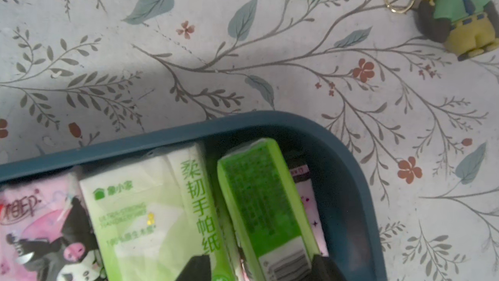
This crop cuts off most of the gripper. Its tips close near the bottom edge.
In the wrist camera image, what side-to-side and up-down translation aligns the tool tip with the keychain at column 460, row 14? The move is 5.2 in right and 2.9 in up.
From the tips of the fingers, how far forward along the approach axis is the keychain at column 460, row 14? Something like 4.8 in.
